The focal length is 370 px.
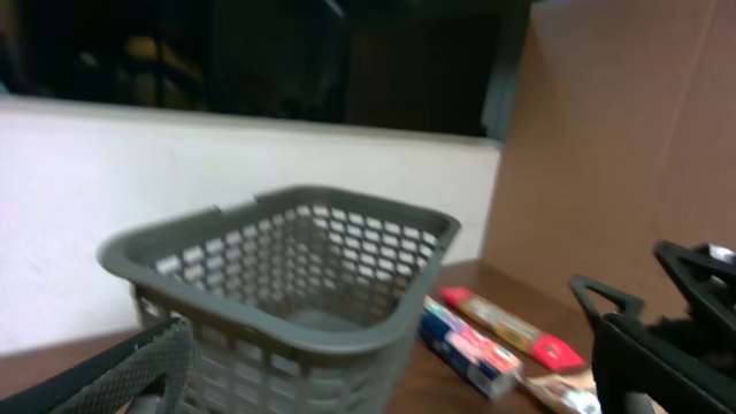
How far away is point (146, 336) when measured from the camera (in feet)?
0.254

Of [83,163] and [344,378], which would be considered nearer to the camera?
[344,378]

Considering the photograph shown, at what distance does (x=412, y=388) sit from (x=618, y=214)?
647 mm

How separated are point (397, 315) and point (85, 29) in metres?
0.609

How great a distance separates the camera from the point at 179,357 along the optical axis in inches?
3.49

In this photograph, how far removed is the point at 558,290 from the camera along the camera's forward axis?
3.298 feet

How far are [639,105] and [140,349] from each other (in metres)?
1.025

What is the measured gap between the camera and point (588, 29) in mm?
902

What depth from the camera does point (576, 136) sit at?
3.086 feet

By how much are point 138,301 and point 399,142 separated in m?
0.677

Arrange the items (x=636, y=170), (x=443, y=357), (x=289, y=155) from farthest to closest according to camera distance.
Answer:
(x=636, y=170) > (x=289, y=155) > (x=443, y=357)

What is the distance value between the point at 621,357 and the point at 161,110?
2.291 ft

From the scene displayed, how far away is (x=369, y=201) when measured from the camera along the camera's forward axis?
0.670 metres

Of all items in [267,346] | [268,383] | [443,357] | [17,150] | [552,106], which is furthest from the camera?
[552,106]

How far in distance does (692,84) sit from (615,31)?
207 mm

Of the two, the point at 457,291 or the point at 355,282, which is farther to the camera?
the point at 457,291

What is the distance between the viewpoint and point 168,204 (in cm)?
63.8

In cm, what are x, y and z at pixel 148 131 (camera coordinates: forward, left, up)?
(59.2, 35.4, 12.1)

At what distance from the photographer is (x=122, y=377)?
0.068 m

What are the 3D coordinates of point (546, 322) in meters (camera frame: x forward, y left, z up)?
(0.878, -0.415, -0.272)

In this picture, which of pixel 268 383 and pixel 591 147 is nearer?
pixel 268 383

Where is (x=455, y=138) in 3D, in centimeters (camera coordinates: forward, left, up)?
(102.1, -23.2, 18.8)

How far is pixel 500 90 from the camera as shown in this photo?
1.063 meters
